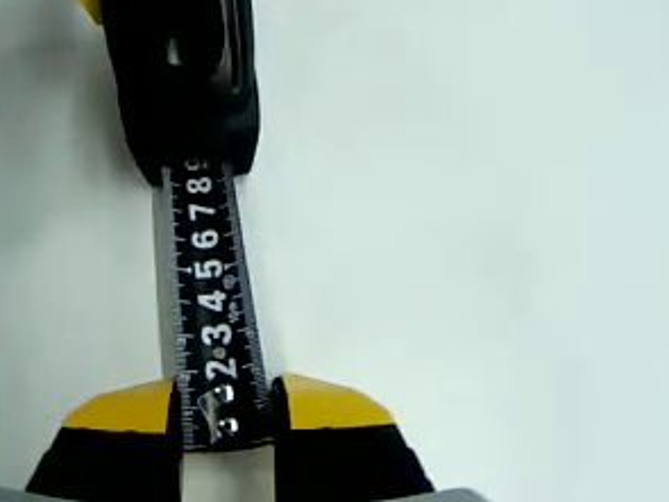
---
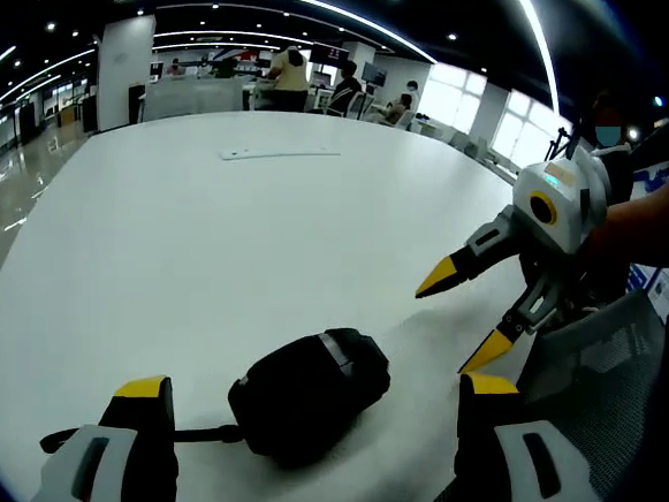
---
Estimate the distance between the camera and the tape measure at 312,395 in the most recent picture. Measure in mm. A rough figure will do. 80 millimeters
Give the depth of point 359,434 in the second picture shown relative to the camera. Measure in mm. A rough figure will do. 138 millimeters
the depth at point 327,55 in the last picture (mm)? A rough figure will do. 4075 millimeters
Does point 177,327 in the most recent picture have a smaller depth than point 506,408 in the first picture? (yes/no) No
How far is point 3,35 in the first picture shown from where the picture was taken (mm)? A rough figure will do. 185 millimeters
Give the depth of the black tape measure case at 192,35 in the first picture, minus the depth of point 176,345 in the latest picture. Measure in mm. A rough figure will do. -35 millimeters
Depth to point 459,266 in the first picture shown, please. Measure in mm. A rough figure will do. 162 millimeters
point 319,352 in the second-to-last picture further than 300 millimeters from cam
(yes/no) No
